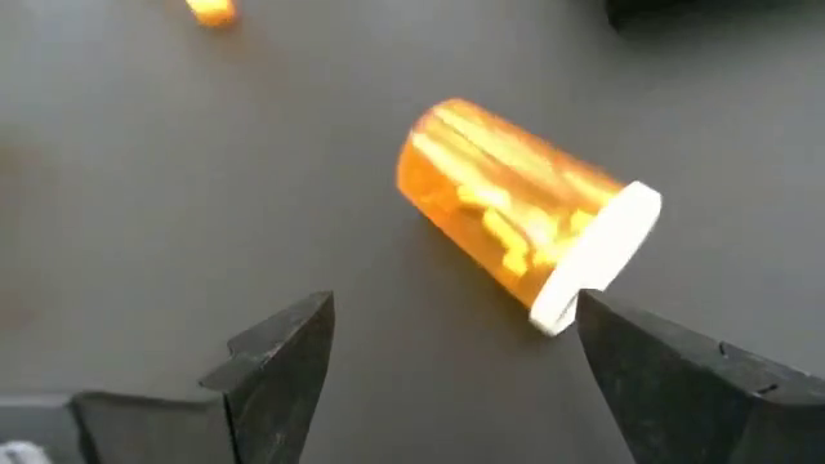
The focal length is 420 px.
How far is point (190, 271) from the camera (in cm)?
16.0
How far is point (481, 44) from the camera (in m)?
0.205
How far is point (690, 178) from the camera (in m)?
0.156
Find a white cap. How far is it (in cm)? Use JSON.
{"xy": [591, 264], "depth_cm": 11.2}
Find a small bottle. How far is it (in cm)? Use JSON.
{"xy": [551, 223], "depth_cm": 11.2}
